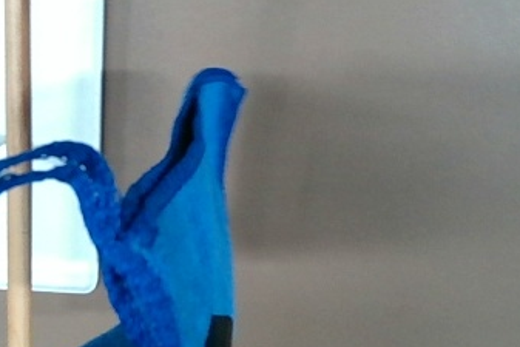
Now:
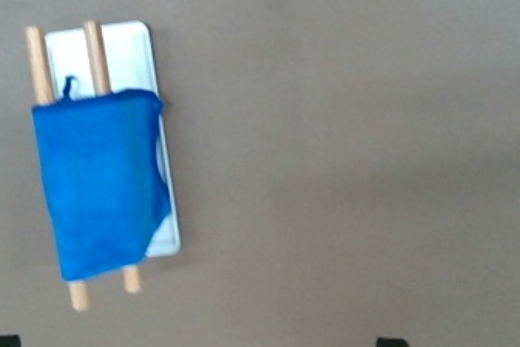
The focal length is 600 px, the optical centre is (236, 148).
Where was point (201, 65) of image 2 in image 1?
[167, 54]
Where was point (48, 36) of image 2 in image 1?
out of view
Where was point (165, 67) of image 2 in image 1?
[118, 46]
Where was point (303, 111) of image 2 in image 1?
[289, 140]
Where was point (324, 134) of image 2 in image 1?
[311, 175]
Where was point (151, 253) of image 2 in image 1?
[55, 288]
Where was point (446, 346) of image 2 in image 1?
out of view
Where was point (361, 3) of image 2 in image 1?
[394, 15]
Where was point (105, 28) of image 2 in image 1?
out of view
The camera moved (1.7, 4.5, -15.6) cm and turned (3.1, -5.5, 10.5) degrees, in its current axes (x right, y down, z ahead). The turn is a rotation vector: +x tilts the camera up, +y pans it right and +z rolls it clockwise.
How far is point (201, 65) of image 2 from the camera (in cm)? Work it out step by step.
In image 1: (167, 54)
Lens distortion: small
Without the rotation = (167, 54) rotated by (-3.1, 5.5, -10.5) degrees = (212, 96)
Parallax in y = 96 − 65 = 31 px
Pixels from centre = 96 − 148 = -52 px
Depth = (focal length × move down − pixels from centre × move ahead) ÷ parallax = (600 × 4.5 − (-52) × (-15.6)) ÷ 31 = (2700 − 811.2) ÷ 31 = 1888.8 ÷ 31 = 60.9 cm
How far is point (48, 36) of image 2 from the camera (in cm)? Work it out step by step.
In image 1: out of view, so can't triangulate
Depth by eye ≈ 60.4 cm
